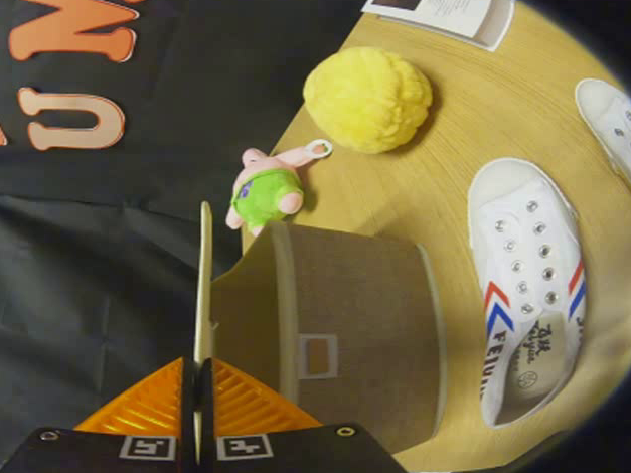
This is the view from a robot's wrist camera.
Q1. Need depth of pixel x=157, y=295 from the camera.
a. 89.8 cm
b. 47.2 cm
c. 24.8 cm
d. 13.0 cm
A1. a.

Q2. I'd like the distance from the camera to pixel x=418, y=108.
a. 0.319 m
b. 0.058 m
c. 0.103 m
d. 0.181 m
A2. a.

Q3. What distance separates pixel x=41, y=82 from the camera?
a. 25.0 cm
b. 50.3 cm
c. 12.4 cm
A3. b.

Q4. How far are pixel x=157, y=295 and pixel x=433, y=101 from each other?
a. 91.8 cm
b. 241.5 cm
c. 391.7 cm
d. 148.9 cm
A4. a.

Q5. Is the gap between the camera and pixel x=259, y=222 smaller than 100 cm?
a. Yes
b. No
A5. a.

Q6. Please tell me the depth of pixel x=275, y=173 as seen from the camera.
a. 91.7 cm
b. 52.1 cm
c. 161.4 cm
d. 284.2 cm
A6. b.

